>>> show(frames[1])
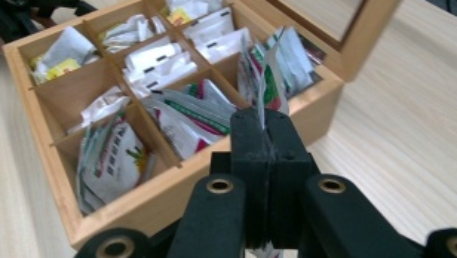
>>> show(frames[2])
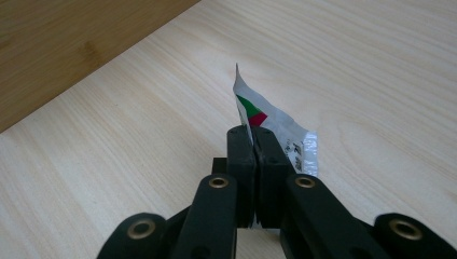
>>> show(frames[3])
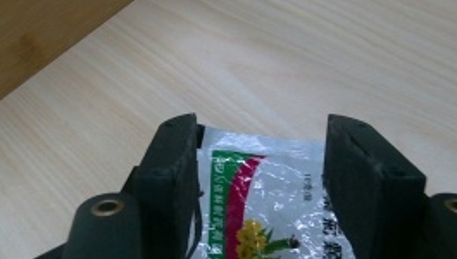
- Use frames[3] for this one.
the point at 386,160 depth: 74 millimeters
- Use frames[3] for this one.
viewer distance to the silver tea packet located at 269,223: 136 millimeters
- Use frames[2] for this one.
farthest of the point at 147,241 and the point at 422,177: The point at 422,177
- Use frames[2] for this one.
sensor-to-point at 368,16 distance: 211 millimeters
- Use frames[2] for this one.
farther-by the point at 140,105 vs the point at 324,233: 121 millimeters
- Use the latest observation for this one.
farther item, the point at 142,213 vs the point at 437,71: The point at 437,71
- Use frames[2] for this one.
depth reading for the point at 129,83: 183 millimeters
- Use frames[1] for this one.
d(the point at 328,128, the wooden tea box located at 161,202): 179 millimeters
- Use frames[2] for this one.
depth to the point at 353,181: 140 millimeters
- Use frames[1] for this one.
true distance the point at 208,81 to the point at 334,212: 215 millimeters
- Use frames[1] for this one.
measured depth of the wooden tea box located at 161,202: 221 millimeters
